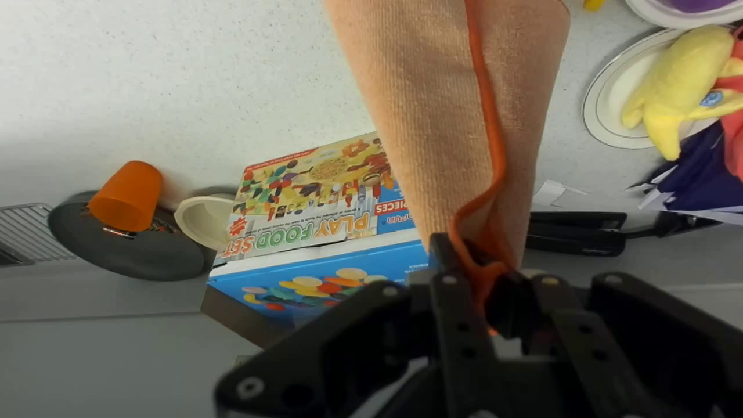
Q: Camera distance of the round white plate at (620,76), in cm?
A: 44
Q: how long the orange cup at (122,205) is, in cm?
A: 10
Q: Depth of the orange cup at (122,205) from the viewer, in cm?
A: 59
